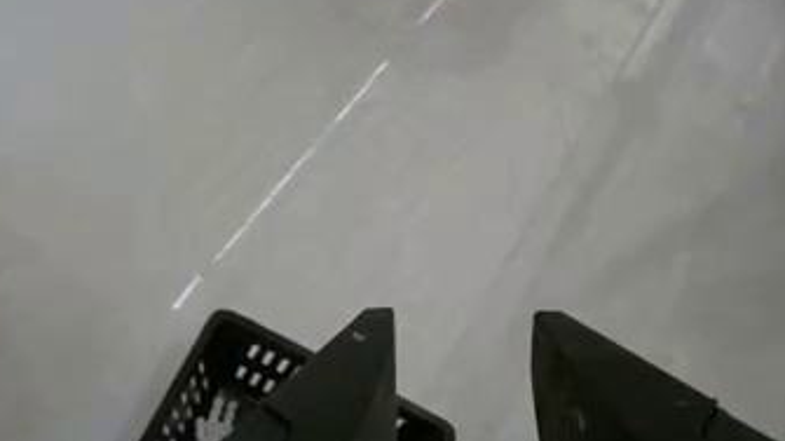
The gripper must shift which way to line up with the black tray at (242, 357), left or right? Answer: left
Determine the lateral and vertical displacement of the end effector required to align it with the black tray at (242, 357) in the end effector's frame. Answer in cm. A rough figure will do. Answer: left 8; down 11
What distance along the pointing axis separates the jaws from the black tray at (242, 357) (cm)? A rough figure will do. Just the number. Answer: 19
